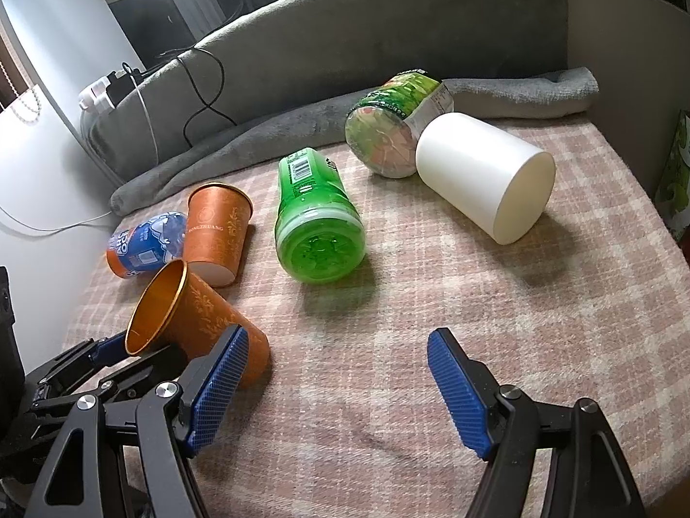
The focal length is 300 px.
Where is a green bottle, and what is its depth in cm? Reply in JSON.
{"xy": [318, 229], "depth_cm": 19.4}
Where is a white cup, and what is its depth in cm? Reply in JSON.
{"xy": [499, 179], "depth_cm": 15.7}
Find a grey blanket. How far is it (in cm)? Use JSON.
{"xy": [561, 93], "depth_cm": 22.5}
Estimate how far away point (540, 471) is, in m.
0.101
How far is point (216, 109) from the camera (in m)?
0.384
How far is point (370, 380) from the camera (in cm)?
17.5
